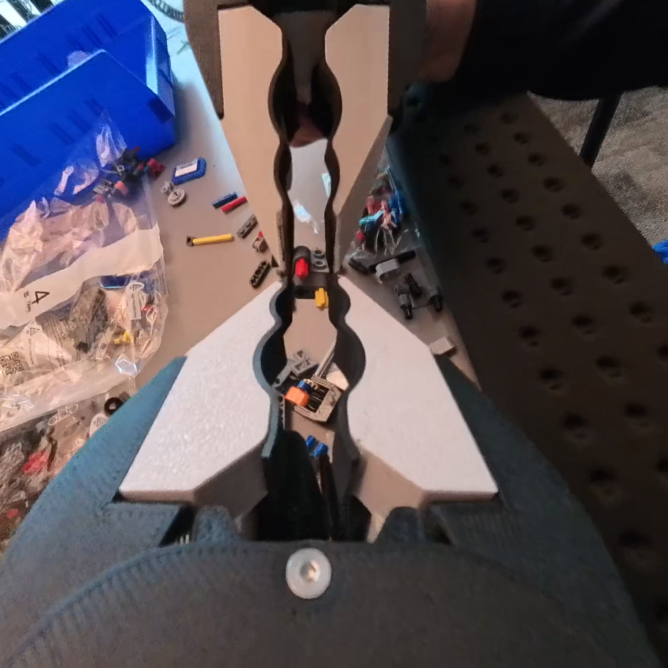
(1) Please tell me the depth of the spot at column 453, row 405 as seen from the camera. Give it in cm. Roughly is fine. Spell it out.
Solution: eight centimetres
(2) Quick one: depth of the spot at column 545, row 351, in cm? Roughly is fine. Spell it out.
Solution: eighteen centimetres
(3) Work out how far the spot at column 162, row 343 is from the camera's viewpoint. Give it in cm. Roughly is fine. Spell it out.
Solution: twenty-seven centimetres
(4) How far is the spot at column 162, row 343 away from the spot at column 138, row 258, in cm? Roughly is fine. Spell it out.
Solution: nine centimetres
